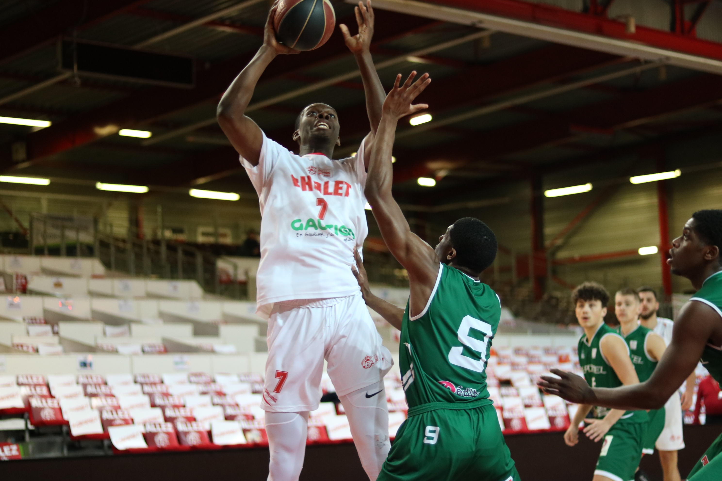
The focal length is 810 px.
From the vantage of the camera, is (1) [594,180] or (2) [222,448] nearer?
(2) [222,448]

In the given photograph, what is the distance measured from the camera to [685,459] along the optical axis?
9547 millimetres

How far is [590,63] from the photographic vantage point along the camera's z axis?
14000 mm

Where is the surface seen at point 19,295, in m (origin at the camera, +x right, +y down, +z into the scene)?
(-5.11, 0.82, 12.10)

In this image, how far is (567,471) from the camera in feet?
28.7

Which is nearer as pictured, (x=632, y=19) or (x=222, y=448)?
(x=222, y=448)

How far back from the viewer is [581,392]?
2.99 m

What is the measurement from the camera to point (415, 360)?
11.2 feet

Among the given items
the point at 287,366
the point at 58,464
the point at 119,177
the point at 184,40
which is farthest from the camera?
the point at 119,177

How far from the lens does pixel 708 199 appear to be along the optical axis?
21172mm

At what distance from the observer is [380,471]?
136 inches

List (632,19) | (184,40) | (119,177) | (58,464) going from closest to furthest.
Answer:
(58,464), (632,19), (184,40), (119,177)

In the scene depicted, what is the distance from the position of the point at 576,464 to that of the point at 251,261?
10871 millimetres

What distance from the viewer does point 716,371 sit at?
10.2 feet

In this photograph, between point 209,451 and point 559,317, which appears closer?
point 209,451

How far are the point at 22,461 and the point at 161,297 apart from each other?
8.46m

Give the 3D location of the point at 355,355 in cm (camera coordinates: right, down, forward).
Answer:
(-3, 52, 367)

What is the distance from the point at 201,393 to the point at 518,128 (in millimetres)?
13261

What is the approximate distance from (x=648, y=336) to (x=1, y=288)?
9.93 metres

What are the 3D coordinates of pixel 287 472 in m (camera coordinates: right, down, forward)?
(-0.33, 1.04, 3.63)

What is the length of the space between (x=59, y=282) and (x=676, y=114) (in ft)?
46.3

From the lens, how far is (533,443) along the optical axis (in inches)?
339

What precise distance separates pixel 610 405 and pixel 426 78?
1587 mm
